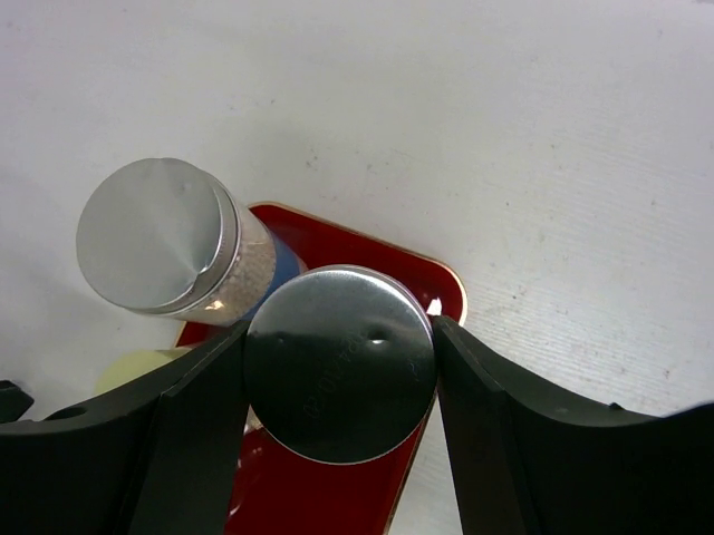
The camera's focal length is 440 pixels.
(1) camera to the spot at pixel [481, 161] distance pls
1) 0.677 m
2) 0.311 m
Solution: 2
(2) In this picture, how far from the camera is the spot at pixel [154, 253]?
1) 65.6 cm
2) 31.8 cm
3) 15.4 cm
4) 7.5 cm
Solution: 3
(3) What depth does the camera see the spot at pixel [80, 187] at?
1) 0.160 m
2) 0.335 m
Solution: 2
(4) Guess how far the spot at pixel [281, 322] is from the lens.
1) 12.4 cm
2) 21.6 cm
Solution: 1
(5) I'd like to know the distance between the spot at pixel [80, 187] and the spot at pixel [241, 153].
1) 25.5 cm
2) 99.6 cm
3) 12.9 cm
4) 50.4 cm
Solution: 3
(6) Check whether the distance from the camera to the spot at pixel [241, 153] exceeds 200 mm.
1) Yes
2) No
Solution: 1
